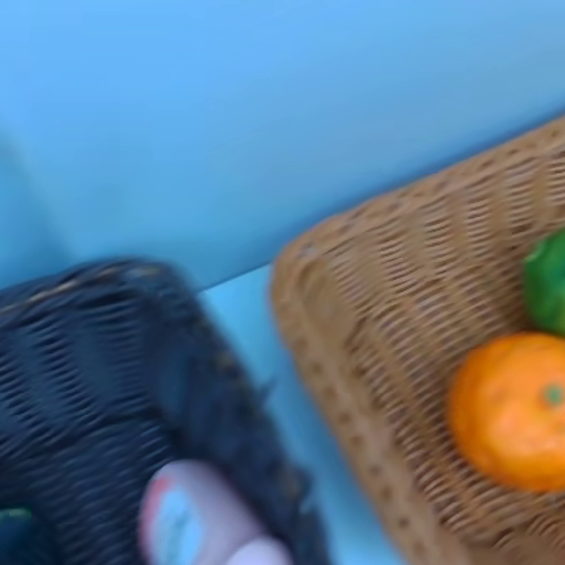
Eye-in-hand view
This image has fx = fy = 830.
Homework: given the wrist camera view, must the robot's hand move up or down to point directly at the spray bottle @ (219, 560)?

down

Does the spray bottle @ (219, 560) lie left or right of the jaws?

left

Measured only along the gripper's pointing direction, how far away from the fingertips is the spray bottle @ (219, 560)? I need it in cm.

14.1

